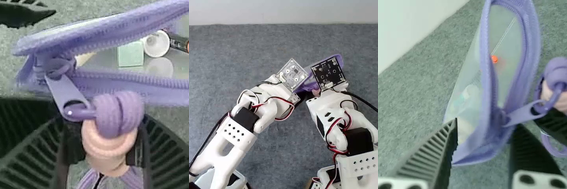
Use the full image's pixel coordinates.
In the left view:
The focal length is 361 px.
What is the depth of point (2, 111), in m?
0.142
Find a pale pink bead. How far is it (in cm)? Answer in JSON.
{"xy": [106, 151], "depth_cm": 11.7}
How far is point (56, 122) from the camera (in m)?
0.120
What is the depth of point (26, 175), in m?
0.094
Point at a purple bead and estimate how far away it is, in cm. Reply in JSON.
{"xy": [112, 108], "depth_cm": 11.5}
